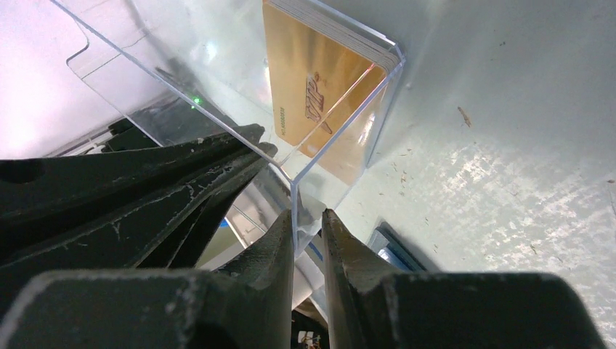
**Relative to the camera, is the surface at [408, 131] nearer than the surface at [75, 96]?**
Yes

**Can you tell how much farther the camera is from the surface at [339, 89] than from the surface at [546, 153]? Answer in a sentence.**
It's 3.6 centimetres deeper.

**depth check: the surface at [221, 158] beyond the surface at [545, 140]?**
Yes

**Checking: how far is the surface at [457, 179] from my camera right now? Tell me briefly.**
Maybe 12.2 centimetres.

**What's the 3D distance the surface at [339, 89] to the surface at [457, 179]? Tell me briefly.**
~5.8 centimetres

